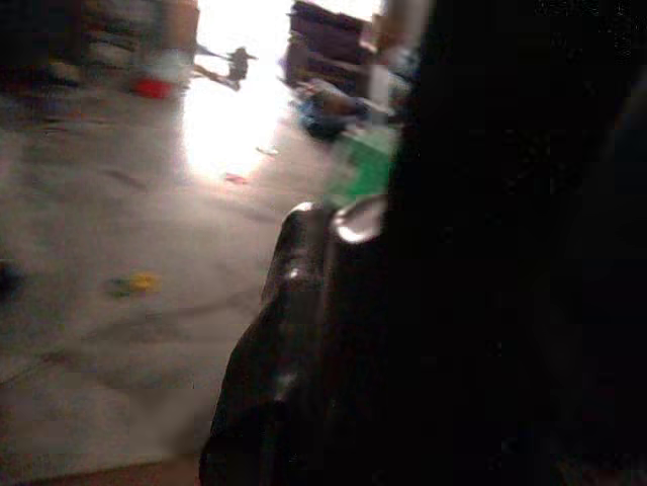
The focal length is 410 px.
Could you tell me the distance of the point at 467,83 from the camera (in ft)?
0.259

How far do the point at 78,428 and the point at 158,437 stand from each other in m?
0.158

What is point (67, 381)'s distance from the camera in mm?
884

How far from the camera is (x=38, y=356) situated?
909 mm

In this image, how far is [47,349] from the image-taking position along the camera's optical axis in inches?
36.47

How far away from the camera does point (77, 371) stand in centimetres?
90.7

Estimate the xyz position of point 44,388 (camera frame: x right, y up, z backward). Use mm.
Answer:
(-595, -305, -864)

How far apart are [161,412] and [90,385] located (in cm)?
16.8

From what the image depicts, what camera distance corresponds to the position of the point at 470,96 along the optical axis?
0.079 m

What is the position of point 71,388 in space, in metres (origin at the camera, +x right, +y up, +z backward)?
(-0.548, -0.310, -0.876)

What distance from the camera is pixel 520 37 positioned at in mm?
77

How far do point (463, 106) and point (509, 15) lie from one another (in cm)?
1.8

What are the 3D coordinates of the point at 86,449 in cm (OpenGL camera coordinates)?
(-47.3, -40.4, -80.6)

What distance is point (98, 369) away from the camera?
0.922 m

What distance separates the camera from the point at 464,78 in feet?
0.259
